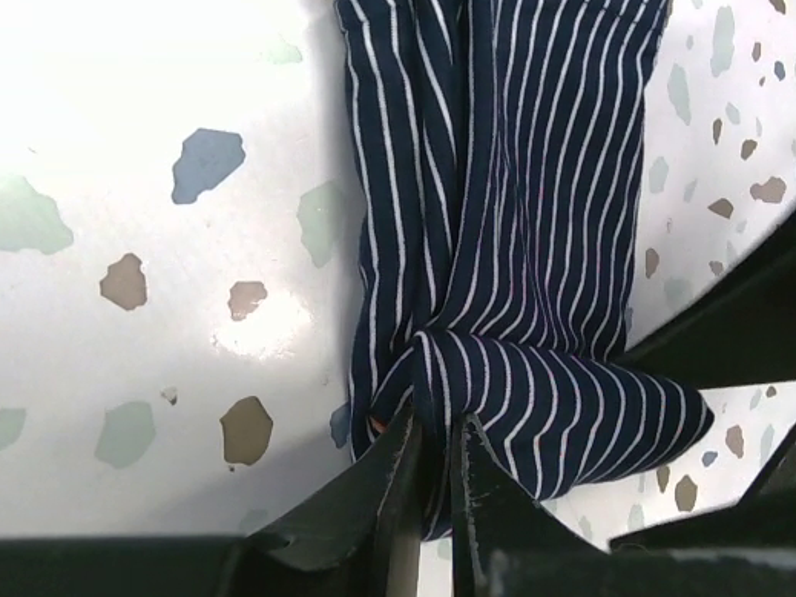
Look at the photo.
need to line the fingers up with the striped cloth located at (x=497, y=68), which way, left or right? right
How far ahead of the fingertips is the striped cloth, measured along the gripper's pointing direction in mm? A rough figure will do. 78
